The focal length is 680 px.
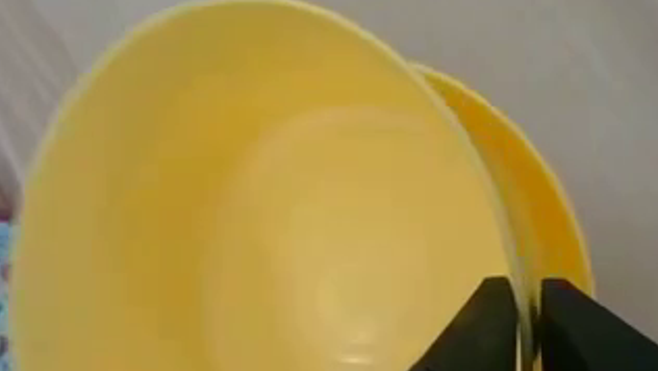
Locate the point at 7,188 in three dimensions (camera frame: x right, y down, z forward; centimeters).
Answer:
(-18.7, 0.2, 44.7)

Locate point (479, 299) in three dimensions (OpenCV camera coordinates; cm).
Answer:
(2.2, 1.6, 9.5)

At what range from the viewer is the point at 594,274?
0.179 m

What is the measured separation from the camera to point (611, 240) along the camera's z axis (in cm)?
17.8

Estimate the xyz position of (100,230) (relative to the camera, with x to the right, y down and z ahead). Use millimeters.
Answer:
(-48, 10, 157)

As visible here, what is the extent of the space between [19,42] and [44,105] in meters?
0.025

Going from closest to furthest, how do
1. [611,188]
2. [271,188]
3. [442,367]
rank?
[442,367], [271,188], [611,188]

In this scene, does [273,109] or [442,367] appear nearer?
[442,367]

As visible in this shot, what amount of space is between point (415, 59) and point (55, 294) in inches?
4.49

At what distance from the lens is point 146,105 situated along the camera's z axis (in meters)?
0.147

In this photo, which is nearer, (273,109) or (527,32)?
(273,109)

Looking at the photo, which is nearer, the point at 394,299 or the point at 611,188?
the point at 394,299

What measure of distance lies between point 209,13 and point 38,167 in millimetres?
49

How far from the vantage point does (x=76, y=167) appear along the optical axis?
15.1 cm

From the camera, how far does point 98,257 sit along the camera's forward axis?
0.521 feet

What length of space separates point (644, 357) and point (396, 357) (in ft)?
0.245

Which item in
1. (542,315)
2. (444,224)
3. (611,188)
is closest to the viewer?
(542,315)

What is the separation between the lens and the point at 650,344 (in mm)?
74

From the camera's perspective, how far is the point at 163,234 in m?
0.162

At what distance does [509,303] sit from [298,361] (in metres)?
0.071

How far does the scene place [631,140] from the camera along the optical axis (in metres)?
0.178

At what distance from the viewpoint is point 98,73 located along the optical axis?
14.1 centimetres

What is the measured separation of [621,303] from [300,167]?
97 millimetres
